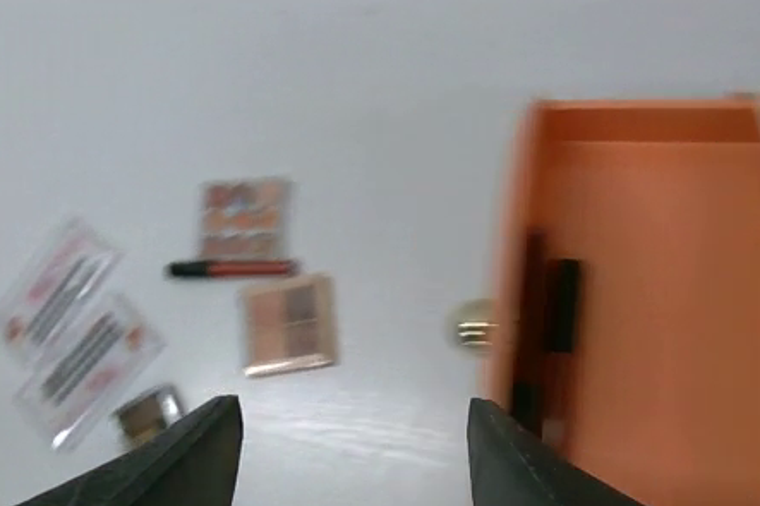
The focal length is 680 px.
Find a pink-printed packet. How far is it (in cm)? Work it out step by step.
Position in the image: (62, 277)
Edge pixels: (6, 348), (96, 233)
Size in pixels = sqrt((96 - 6)**2 + (348 - 233)**2) = 146 px
Actual size ~ 12.2 cm
Distance = focal length * actual size / size in pixels = 680 * 12.2 / 146 = 56.8 cm
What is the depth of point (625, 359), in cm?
26.2
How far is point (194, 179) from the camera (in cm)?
55.0
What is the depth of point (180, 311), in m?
0.526
